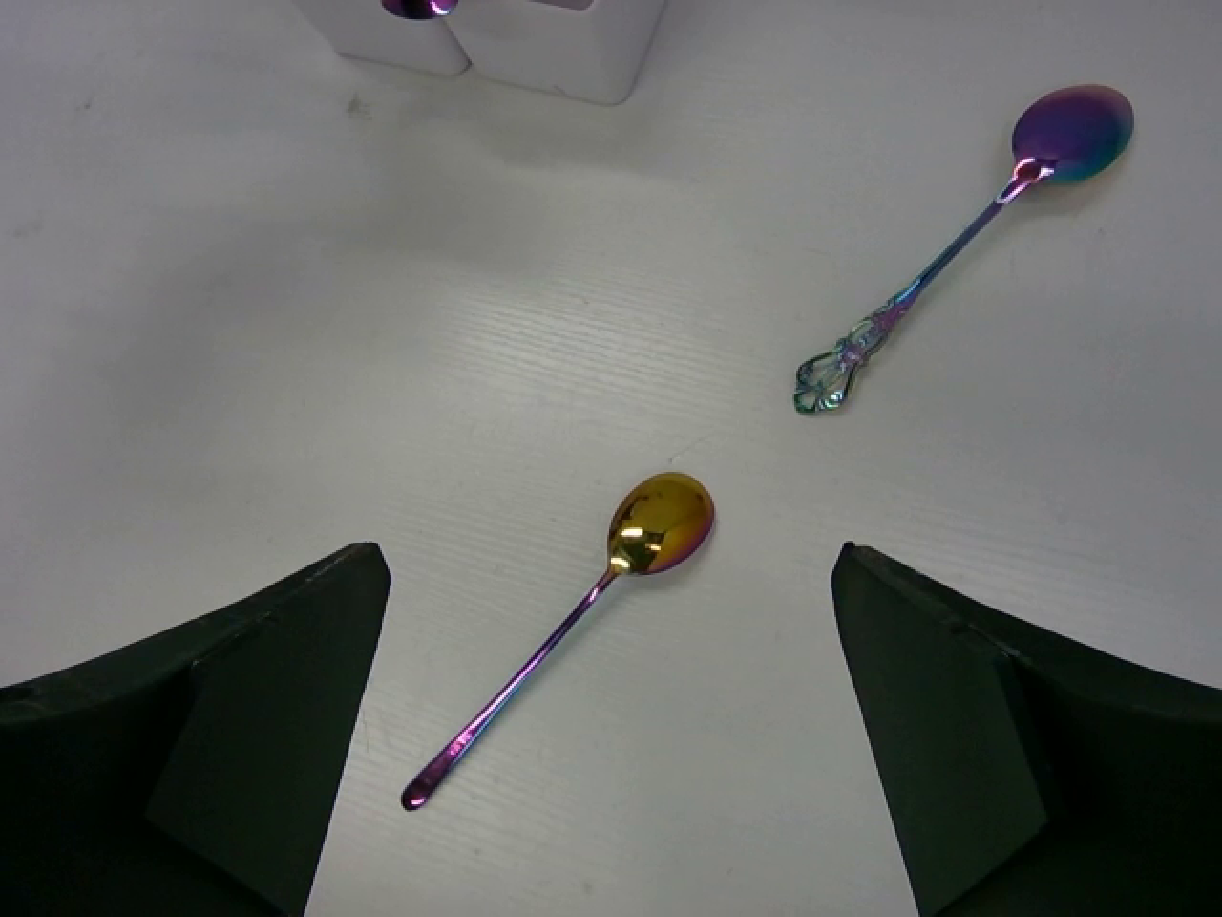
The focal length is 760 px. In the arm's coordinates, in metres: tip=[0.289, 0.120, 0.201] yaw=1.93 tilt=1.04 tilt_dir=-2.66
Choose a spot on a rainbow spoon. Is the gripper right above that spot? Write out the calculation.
Rainbow spoon: at (663, 516)
Spot straight below the gripper: (701, 576)
Gap right in the picture ~ -0.016 m
Gap up in the picture ~ 0.026 m
Picture right, in the arm's axes = (cos(yaw), sin(yaw)) = (cos(1.93), sin(1.93)) = (-0.352, 0.936)
Picture up, in the arm's axes = (-sin(yaw), cos(yaw)) = (-0.936, -0.352)
Move = gap right * picture right + gap up * picture up = -0.016 * (-0.352, 0.936) + 0.026 * (-0.936, -0.352) = (-0.019, -0.024) m
New position = tip + move = (0.289, 0.120) + (-0.019, -0.024) = (0.270, 0.096) m
Length of the move = sqrt((-0.019)**2 + (-0.024)**2) = 0.031 m
Lined up (within 0.02 m)? 0.031 >= 0.02, so no
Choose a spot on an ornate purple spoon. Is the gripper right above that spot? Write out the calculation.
Ornate purple spoon: at (1072, 134)
Spot straight below the gripper: (701, 576)
Gap right in the picture ~ 0.165 m
Gap up in the picture ~ 0.185 m
Picture right, in the arm's axes = (cos(yaw), sin(yaw)) = (cos(1.93), sin(1.93)) = (-0.352, 0.936)
Picture up, in the arm's axes = (-sin(yaw), cos(yaw)) = (-0.936, -0.352)
Move = gap right * picture right + gap up * picture up = 0.165 * (-0.352, 0.936) + 0.185 * (-0.936, -0.352) = (-0.231, 0.089) m
New position = tip + move = (0.289, 0.120) + (-0.231, 0.089) = (0.058, 0.209) m
Length of the move = sqrt((-0.231)**2 + 0.089**2) = 0.248 m
Lined up (within 0.02 m)? 0.248 >= 0.02, so no
